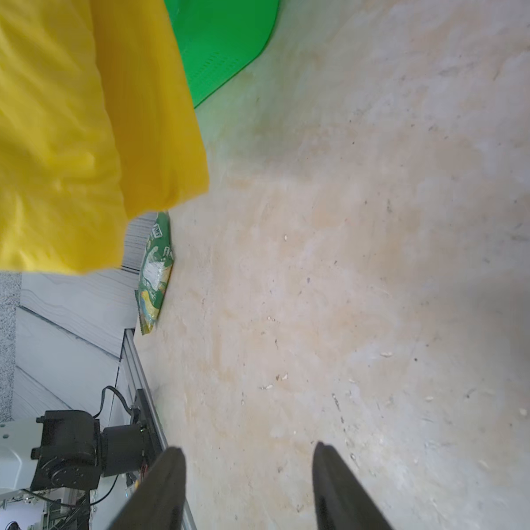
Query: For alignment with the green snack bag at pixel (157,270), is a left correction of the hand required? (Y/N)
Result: Y.
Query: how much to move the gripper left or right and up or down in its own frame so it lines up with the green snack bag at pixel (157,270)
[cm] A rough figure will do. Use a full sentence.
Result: To center the green snack bag at pixel (157,270) on the tool axis, the gripper moves 16 centimetres left and 12 centimetres down.
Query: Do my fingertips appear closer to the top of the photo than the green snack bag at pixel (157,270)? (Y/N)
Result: N.
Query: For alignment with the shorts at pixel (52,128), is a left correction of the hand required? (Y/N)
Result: Y.
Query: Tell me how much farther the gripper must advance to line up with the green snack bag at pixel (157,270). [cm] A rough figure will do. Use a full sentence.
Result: The gripper's remaining advance to be level with the green snack bag at pixel (157,270) is 36 centimetres.
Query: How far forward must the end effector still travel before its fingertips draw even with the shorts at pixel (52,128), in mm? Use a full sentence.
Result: Projected onto the approach axis, the distance from the fingertips to the shorts at pixel (52,128) comes to 70 millimetres.
